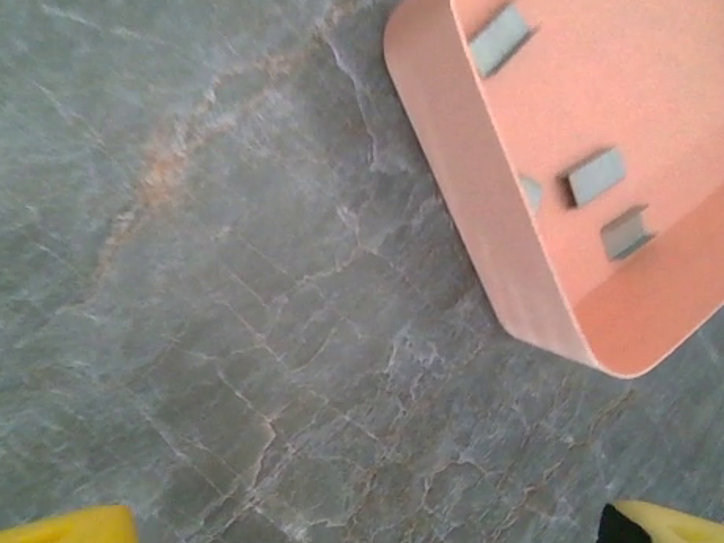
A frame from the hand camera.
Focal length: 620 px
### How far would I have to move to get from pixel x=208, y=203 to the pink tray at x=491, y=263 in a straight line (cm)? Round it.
9

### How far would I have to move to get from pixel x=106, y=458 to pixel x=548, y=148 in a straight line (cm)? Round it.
17

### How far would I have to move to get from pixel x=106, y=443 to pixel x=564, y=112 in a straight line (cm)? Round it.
18

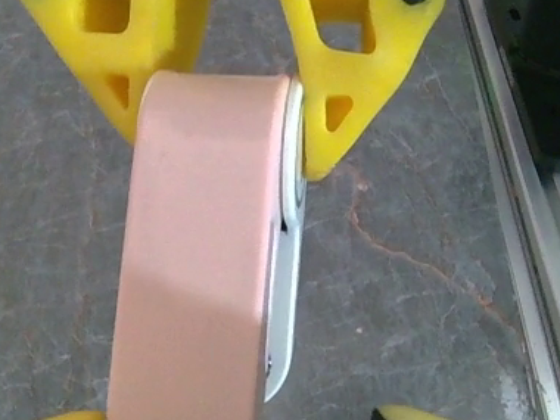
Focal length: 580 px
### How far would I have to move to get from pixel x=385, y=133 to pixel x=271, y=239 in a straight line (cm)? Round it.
31

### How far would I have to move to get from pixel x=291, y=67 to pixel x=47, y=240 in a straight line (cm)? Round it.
21

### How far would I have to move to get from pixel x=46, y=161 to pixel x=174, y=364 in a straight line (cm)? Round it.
33

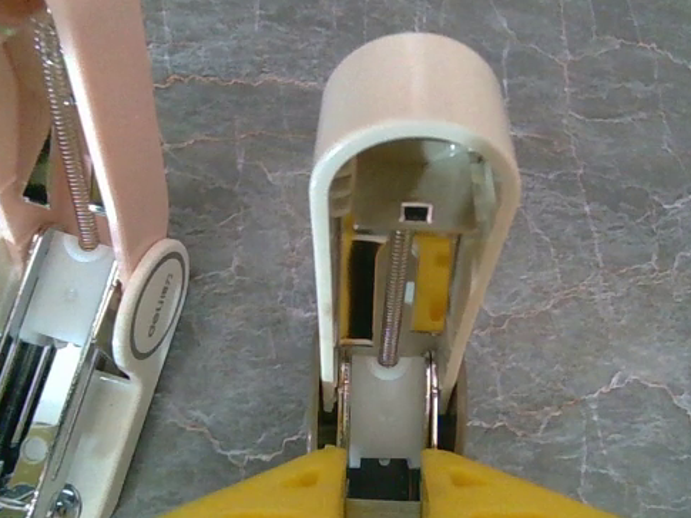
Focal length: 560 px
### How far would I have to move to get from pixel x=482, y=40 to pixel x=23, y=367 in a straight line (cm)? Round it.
12

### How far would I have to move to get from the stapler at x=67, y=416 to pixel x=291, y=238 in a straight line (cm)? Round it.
5

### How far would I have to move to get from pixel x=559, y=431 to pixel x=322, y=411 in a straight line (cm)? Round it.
5

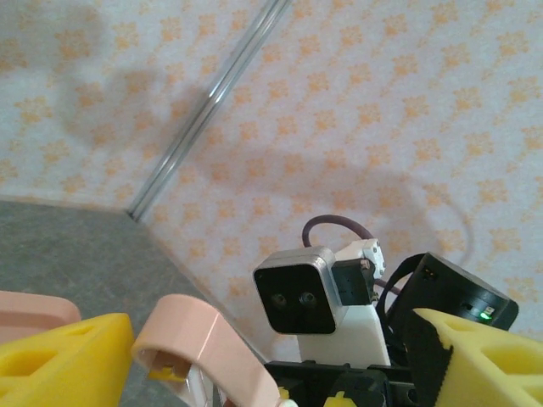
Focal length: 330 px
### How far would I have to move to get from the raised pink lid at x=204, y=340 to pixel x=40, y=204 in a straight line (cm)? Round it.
67

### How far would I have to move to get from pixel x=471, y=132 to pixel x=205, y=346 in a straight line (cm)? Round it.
71

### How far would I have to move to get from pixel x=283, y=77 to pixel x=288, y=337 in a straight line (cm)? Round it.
60

